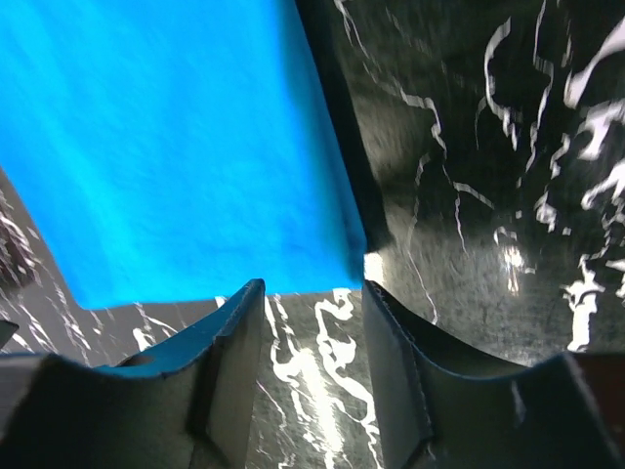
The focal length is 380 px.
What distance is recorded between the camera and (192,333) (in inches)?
3.59

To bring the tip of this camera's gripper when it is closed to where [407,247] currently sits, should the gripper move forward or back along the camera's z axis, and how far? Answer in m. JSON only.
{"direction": "forward", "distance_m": 0.023}

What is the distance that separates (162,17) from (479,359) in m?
0.172

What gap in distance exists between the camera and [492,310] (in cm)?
16.8

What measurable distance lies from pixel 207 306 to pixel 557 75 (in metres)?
0.219

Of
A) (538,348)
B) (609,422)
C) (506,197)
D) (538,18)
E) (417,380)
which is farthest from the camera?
(538,348)

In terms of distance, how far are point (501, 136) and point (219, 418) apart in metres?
0.129

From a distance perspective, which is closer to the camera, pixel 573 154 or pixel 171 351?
pixel 171 351

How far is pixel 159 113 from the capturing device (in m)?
0.181

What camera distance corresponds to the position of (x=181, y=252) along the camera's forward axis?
21.6 cm

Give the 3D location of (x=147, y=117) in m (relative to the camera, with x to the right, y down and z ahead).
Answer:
(-0.082, -0.059, 0.185)

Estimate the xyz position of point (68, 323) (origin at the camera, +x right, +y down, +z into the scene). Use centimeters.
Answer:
(-22.5, 7.7, 34.4)

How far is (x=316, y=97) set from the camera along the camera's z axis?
6.10 inches

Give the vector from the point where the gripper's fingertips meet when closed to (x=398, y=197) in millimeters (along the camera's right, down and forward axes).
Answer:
(37, -37, 15)

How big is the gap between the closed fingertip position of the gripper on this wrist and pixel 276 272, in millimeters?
47

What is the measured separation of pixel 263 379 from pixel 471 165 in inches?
7.55

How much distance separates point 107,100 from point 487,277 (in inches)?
7.83

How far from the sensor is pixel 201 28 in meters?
0.154

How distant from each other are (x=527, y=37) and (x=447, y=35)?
2.5 cm

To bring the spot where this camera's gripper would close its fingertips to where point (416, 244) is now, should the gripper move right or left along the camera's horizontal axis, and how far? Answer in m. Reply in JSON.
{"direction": "right", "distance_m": 0.046}

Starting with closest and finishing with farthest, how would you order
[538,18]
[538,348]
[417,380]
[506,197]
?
[417,380] < [538,18] < [506,197] < [538,348]

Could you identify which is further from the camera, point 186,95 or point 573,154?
point 186,95

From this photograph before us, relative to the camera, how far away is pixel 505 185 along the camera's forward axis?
144 millimetres

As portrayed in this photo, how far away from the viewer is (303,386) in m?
0.244

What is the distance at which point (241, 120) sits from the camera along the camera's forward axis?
16.6 cm

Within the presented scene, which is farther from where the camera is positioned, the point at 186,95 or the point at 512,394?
the point at 186,95

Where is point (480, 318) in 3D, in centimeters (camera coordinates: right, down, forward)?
(7.4, 3.6, 17.2)
